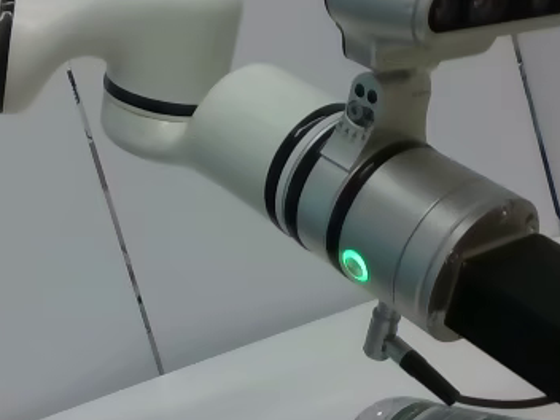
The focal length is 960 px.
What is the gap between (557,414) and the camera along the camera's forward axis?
0.54 meters

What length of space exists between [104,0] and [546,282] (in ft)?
0.80

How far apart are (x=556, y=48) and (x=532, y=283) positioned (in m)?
0.57

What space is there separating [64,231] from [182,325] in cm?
13.6

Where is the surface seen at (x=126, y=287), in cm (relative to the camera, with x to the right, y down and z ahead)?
(-13.5, 6.8, 83.9)

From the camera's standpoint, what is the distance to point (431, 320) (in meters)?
0.36

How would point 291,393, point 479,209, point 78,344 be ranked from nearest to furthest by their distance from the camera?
point 479,209
point 291,393
point 78,344

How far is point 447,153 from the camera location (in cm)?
91.1

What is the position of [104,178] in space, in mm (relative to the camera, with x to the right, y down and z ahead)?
(-153, -27, 829)

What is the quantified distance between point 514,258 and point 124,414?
0.47 m

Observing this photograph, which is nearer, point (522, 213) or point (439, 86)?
point (522, 213)

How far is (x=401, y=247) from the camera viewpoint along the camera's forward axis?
1.189ft

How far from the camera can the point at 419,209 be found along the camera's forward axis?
1.191 feet

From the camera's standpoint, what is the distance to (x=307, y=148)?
1.321 ft

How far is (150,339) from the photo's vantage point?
2.791 ft

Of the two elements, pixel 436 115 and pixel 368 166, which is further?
pixel 436 115

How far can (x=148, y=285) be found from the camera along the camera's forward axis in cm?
84.7

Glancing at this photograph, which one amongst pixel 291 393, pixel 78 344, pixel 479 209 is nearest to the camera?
pixel 479 209

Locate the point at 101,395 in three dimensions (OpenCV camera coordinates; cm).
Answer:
(-15.7, 16.3, 83.8)

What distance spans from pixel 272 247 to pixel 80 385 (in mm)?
210

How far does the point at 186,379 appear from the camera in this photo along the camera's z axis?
2.622 ft

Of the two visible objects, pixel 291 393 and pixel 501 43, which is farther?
pixel 501 43
